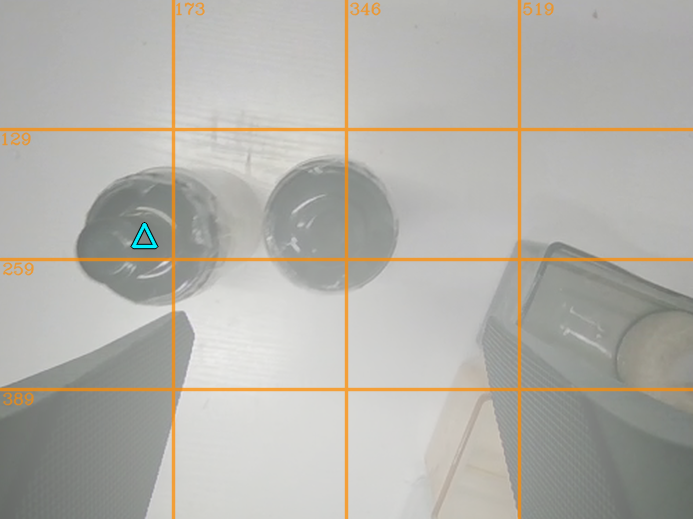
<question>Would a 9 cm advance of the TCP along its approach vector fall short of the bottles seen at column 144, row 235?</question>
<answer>nope</answer>
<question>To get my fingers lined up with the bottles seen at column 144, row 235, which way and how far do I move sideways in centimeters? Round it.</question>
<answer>7 cm left</answer>
